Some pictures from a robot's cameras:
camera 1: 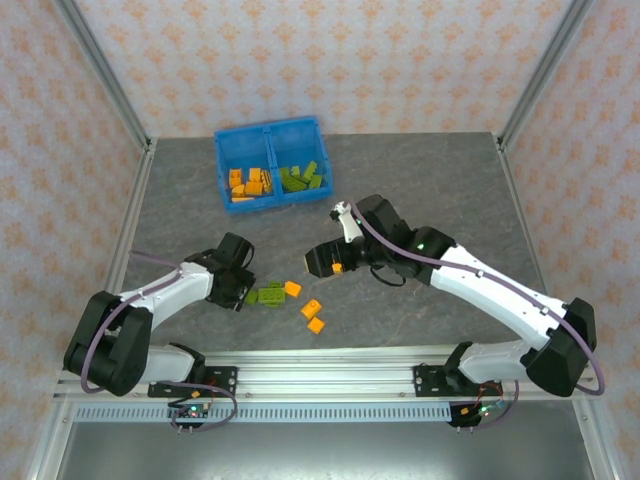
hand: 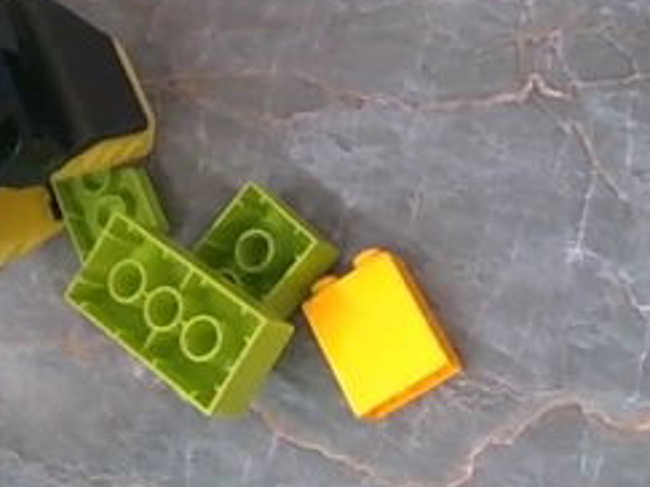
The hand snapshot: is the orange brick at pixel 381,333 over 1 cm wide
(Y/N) Y
